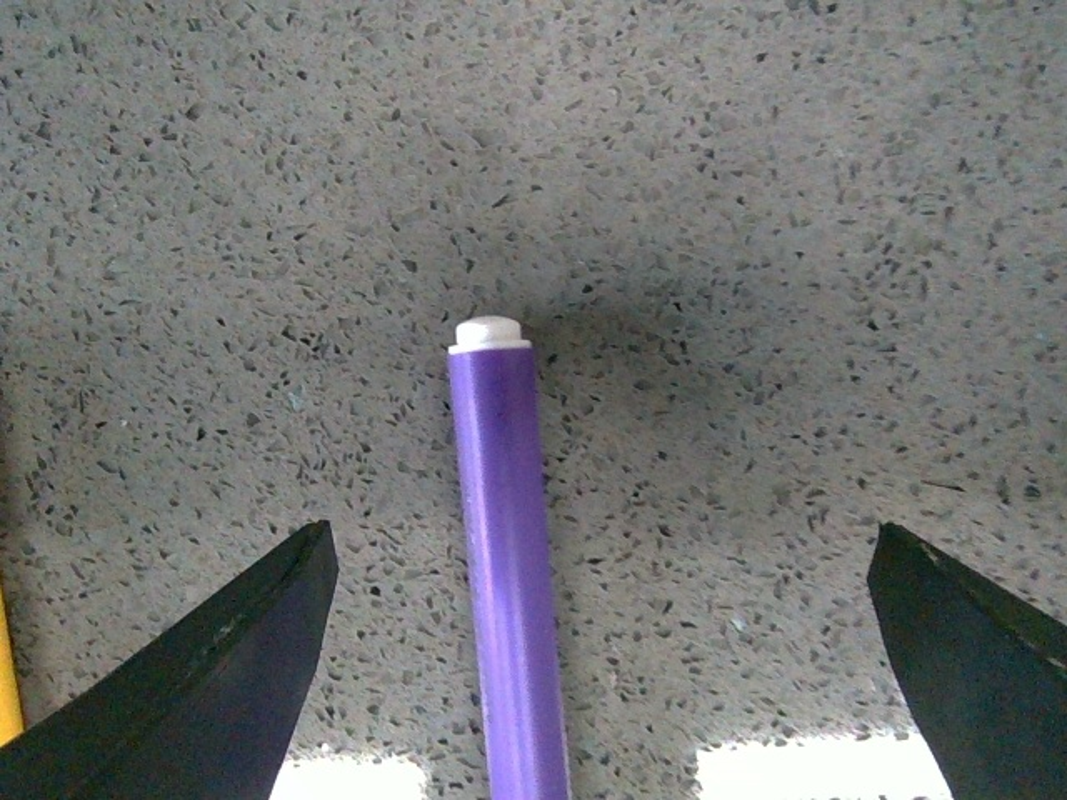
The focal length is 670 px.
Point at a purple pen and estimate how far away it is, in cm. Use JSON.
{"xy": [490, 359], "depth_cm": 11.8}
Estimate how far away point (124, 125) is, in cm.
13.3
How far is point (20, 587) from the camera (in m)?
0.137
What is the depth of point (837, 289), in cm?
12.9
